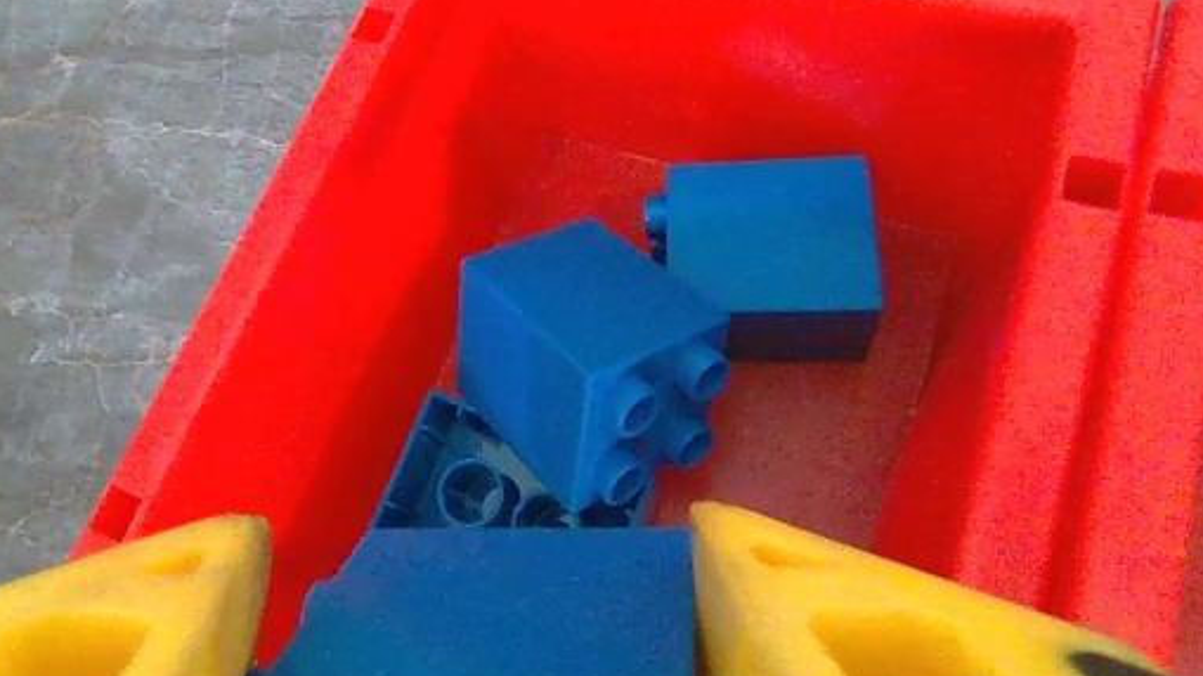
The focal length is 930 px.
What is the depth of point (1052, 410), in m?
0.109
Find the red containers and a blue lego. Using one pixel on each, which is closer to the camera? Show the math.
Red containers: at (1034, 27), depth: about 13.4 cm
Blue lego: at (490, 665), depth: about 8.2 cm
Compare the depths: 8.2 < 13.4
Closer: blue lego
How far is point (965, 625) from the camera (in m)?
0.069
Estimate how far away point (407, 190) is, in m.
0.177
